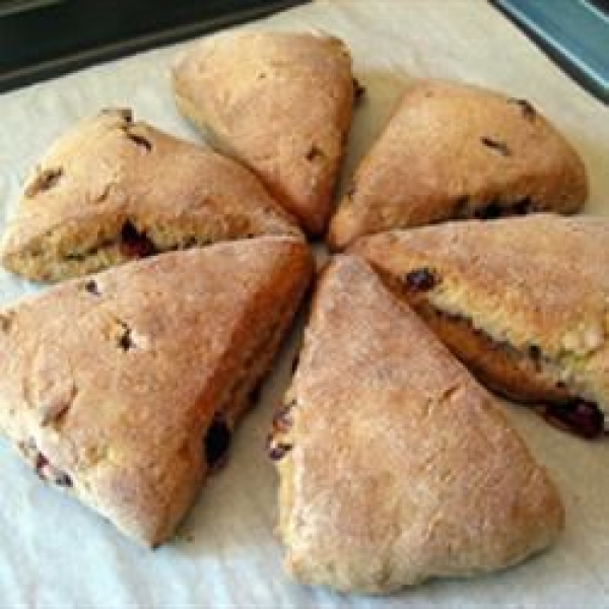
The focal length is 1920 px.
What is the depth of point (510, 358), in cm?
57.3
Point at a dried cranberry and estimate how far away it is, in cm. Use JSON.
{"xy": [577, 418], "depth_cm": 56.6}
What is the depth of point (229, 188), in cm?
60.9
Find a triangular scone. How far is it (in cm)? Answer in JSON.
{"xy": [398, 453], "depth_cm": 52.8}
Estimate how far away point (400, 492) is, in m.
0.522
